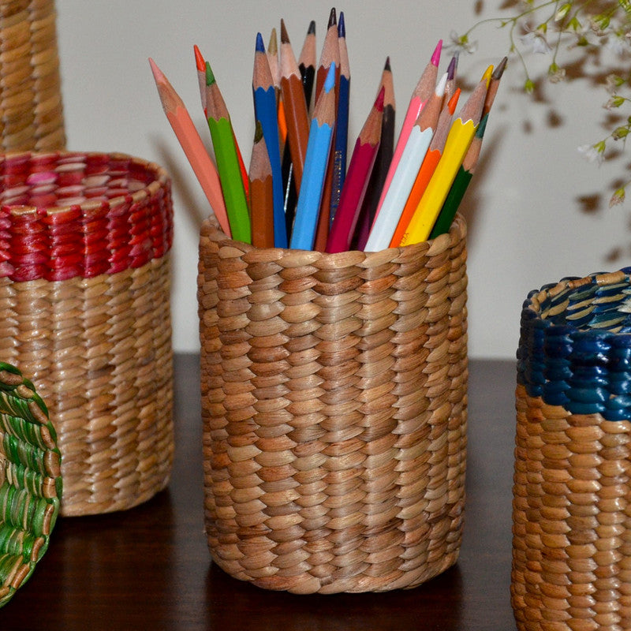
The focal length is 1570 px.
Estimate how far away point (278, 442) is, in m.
0.47
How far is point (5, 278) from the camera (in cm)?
50.8
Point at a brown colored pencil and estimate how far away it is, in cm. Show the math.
Location: (294, 106)
Edges: (281, 20), (299, 192)
Size in pixels = √((299 − 281)² + (192 − 20)²) = 173 px
Actual size ≈ 5.3 cm
Distance = focal length × actual size ÷ size in pixels = 1570 × 5.3 ÷ 173 = 48.1 cm
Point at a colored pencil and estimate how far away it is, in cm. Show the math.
Location: (322, 71)
Edges: (322, 251), (332, 9)
Size in pixels = √((332 − 322)² + (251 − 9)²) = 242 px
Actual size ≈ 7.4 cm
Distance = focal length × actual size ÷ size in pixels = 1570 × 7.4 ÷ 242 = 48.0 cm
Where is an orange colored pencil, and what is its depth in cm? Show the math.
Location: (192, 146)
Edges: (152, 59), (229, 236)
Size in pixels = √((229 − 152)² + (236 − 59)²) = 193 px
Actual size ≈ 5.8 cm
Distance = focal length × actual size ÷ size in pixels = 1570 × 5.8 ÷ 193 = 47.2 cm
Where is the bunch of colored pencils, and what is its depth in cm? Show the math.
Location: (316, 150)
Edges: (181, 143), (477, 156)
Size in pixels = √((477 − 181)² + (156 − 143)²) = 296 px
Actual size ≈ 8.9 cm
Distance = focal length × actual size ÷ size in pixels = 1570 × 8.9 ÷ 296 = 47.2 cm
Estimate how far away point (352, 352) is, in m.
0.46
